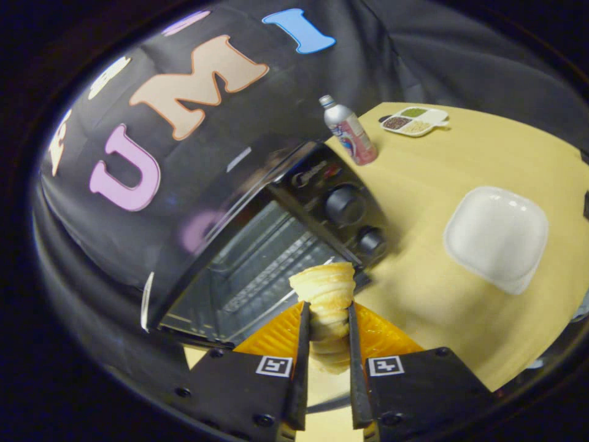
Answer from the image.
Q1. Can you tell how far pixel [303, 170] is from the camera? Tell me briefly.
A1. About 142 mm.

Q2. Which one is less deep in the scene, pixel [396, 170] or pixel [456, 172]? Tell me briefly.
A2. That's pixel [456, 172].

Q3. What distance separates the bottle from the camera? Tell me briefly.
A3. 364 mm from the camera.

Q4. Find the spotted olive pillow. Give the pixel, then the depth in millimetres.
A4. I can't find the spotted olive pillow in this picture.

